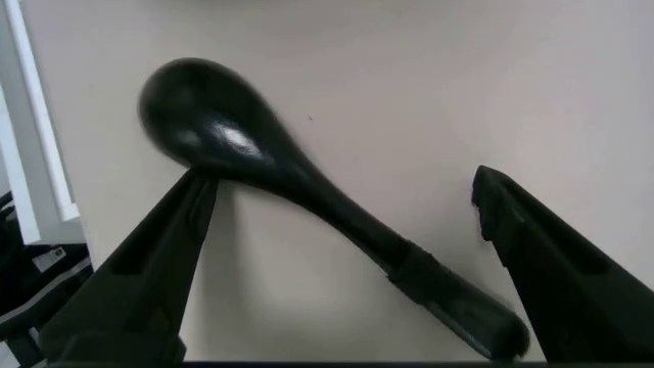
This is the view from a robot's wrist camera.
Question: Distance from camera to the spot at pixel (620, 43): does it exceed 0.089 m? (yes/no)
Answer: Yes

Question: Is it the case that the spot at pixel (481, 119) is closer to the camera than the spot at pixel (590, 285)? (yes/no)
Answer: No

Question: Which has the larger distance to the camera, the spot at pixel (282, 56) or the spot at pixel (589, 333)?
Answer: The spot at pixel (282, 56)

Question: What's the depth to the spot at pixel (344, 255)?
Answer: ~0.124 m

Question: The spot at pixel (51, 275) from the spot at pixel (589, 333), distance?
Answer: ~0.883 m

